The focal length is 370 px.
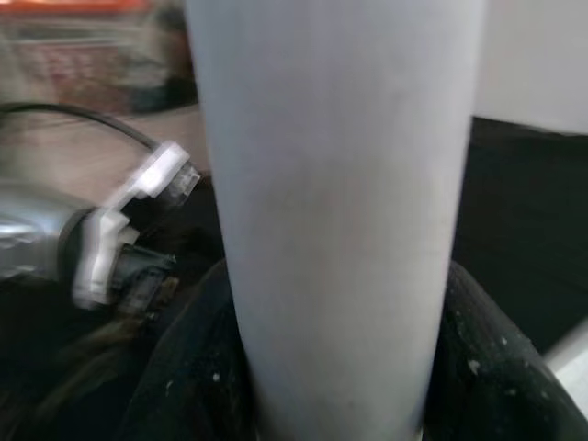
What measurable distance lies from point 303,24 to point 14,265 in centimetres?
28.1

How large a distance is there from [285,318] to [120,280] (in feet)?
0.76

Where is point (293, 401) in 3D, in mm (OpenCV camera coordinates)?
(0, 31, 61)

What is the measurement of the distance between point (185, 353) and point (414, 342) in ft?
0.12

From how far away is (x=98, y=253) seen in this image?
9.74 inches

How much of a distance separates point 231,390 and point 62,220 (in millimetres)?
234

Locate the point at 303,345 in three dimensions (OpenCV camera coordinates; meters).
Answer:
(0.001, 0.019, 0.056)

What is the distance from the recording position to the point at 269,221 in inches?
2.10

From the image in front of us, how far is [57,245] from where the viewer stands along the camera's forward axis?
242mm

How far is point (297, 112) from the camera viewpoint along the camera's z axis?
4.9cm

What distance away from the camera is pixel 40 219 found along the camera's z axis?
0.24 m

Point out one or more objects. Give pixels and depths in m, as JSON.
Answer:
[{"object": "leg", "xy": [335, 212], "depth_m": 0.051}]

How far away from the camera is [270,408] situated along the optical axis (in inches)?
2.57

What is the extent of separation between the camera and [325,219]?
51mm

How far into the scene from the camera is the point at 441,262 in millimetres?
58
